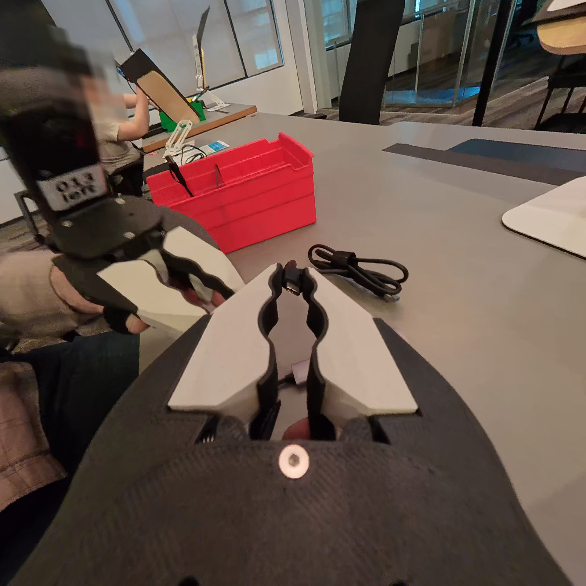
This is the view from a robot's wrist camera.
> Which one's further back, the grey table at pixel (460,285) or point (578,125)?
point (578,125)
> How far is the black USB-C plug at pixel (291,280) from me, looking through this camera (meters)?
approx. 0.135 meters
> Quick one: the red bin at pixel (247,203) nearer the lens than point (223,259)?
no
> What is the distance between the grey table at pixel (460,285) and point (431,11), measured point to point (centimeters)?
approx. 541.2 centimeters
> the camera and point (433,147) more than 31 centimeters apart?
yes
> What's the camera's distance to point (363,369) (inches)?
approx. 2.9 inches
